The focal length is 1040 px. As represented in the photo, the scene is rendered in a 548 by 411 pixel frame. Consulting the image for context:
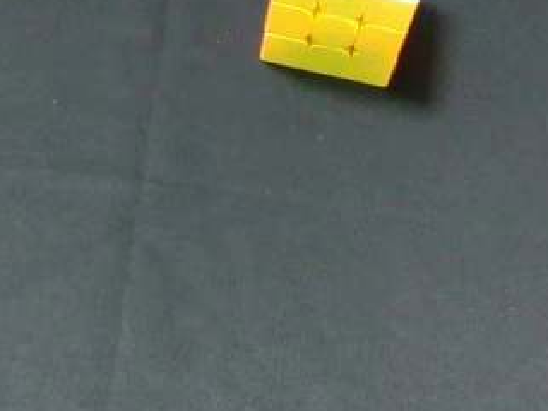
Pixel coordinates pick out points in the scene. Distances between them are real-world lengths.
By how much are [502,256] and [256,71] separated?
0.127 m

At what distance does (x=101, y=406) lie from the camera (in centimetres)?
35.9

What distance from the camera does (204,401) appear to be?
36.6cm

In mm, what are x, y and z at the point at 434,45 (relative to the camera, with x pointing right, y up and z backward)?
(71, 71, -466)

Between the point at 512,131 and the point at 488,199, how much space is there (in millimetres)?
38

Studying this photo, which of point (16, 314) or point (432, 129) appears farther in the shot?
point (432, 129)

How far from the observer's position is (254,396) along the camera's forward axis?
0.370 m

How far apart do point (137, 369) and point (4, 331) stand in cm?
5.0

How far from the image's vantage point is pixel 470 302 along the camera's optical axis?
40.3 cm

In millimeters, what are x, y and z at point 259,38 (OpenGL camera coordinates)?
(-6, 73, -453)

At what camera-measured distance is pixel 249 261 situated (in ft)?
1.302

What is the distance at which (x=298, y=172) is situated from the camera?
42.1 cm

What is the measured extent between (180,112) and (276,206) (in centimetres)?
5.8

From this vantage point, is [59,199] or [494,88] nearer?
[59,199]

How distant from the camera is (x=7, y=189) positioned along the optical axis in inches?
15.59

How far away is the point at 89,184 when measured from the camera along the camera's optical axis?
40.3 cm

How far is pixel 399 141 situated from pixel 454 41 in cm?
6.2

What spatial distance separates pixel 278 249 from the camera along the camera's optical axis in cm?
40.1

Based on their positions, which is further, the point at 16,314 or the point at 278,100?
the point at 278,100

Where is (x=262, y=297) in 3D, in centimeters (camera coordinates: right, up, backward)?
(-0.4, -3.4, -39.0)

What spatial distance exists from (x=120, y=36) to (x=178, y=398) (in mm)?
163
